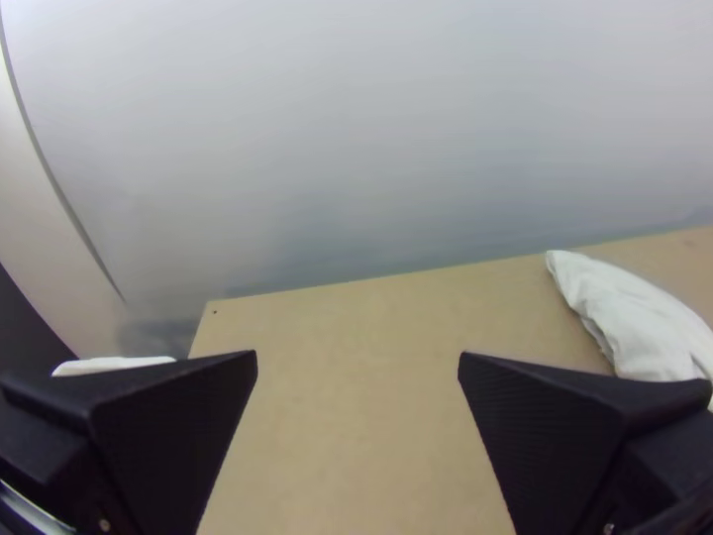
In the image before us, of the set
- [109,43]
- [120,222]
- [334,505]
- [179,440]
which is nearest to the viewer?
[179,440]

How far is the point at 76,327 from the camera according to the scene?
856mm

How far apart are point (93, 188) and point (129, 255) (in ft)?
0.58

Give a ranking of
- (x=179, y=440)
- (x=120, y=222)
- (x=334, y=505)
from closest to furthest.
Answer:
(x=179, y=440), (x=334, y=505), (x=120, y=222)

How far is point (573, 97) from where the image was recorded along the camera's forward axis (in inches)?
17.13

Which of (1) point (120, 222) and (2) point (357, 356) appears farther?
(1) point (120, 222)

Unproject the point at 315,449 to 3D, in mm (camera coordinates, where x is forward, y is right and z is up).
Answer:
(325, -44, -193)

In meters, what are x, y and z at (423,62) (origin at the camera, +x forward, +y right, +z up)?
(0.426, 0.097, 0.298)

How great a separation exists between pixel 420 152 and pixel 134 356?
1.03 m

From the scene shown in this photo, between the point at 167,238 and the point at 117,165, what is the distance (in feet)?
0.61

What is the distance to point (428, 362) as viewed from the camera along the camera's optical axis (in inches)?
15.22

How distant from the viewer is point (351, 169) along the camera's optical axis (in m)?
0.54

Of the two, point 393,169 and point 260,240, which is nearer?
point 393,169

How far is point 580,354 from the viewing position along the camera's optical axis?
341 millimetres

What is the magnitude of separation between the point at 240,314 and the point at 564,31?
2.273ft

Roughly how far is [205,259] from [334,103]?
1.309ft

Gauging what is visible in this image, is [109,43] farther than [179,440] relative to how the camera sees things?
Yes

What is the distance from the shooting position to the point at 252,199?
0.57 metres

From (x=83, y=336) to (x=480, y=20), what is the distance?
53.70 inches

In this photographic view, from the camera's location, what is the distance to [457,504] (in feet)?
0.83

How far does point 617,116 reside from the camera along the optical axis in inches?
17.40

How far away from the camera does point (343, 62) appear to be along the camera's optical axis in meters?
0.43

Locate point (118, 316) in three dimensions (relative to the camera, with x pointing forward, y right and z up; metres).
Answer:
(0.791, -0.675, -0.136)
